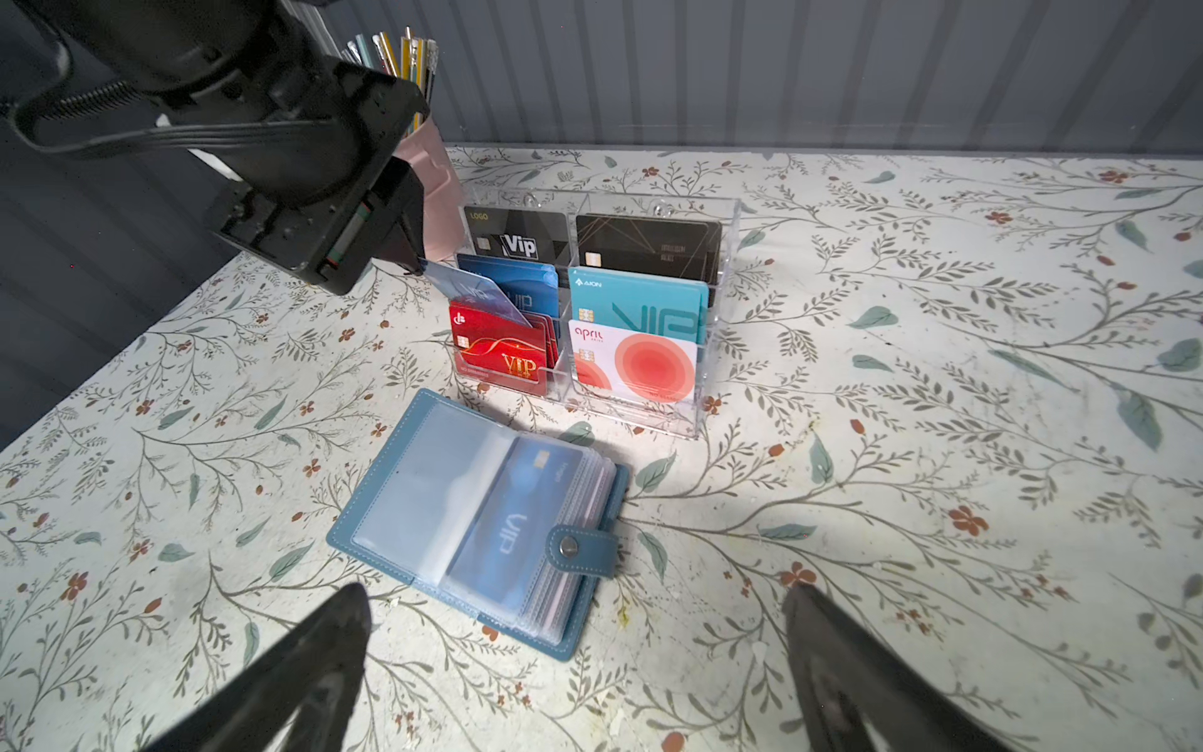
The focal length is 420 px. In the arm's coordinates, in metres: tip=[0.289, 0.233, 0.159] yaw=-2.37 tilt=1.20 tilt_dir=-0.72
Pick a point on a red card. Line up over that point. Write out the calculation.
Red card: pixel (501, 358)
Spot straight below the gripper: (636, 690)
Gap right in the image ≈ -0.080 m
Gap up in the image ≈ 0.193 m
Image right, in the arm's axes = (cos(yaw), sin(yaw)) = (cos(-2.37), sin(-2.37)) = (-0.717, -0.697)
Image up, in the arm's axes = (-sin(yaw), cos(yaw)) = (0.697, -0.717)
Move = gap right × image right + gap up × image up = -0.080 × (-0.717, -0.697) + 0.193 × (0.697, -0.717) = (0.192, -0.083) m
Target = tip + move = (0.289, 0.233) + (0.192, -0.083) = (0.481, 0.150) m
Length of the move = √(0.192² + (-0.083)²) = 0.209 m
Lined up before the move (within 0.02 m)? 0.209 ≥ 0.02, so no
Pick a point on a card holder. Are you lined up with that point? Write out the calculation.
Card holder: pixel (418, 494)
Spot straight below the gripper: (636, 690)
Gap right in the image ≈ -0.122 m
Gap up in the image ≈ 0.094 m
Image right, in the arm's axes = (cos(yaw), sin(yaw)) = (cos(-2.37), sin(-2.37)) = (-0.717, -0.697)
Image up, in the arm's axes = (-sin(yaw), cos(yaw)) = (0.697, -0.717)
Move = gap right × image right + gap up × image up = -0.122 × (-0.717, -0.697) + 0.094 × (0.697, -0.717) = (0.153, 0.018) m
Target = tip + move = (0.289, 0.233) + (0.153, 0.018) = (0.442, 0.251) m
Length of the move = √(0.153² + 0.018²) = 0.154 m
Lined up (within 0.02 m)? 0.154 ≥ 0.02, so no
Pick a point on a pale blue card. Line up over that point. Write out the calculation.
Pale blue card: pixel (472, 291)
Spot straight below the gripper: (636, 690)
Gap right in the image ≈ -0.085 m
Gap up in the image ≈ 0.205 m
Image right, in the arm's axes = (cos(yaw), sin(yaw)) = (cos(-2.37), sin(-2.37)) = (-0.717, -0.697)
Image up, in the arm's axes = (-sin(yaw), cos(yaw)) = (0.697, -0.717)
Move = gap right × image right + gap up × image up = -0.085 × (-0.717, -0.697) + 0.205 × (0.697, -0.717) = (0.204, -0.088) m
Target = tip + move = (0.289, 0.233) + (0.204, -0.088) = (0.493, 0.145) m
Length of the move = √(0.204² + (-0.088)²) = 0.222 m
Lined up before the move (within 0.02 m)? 0.222 ≥ 0.02, so no
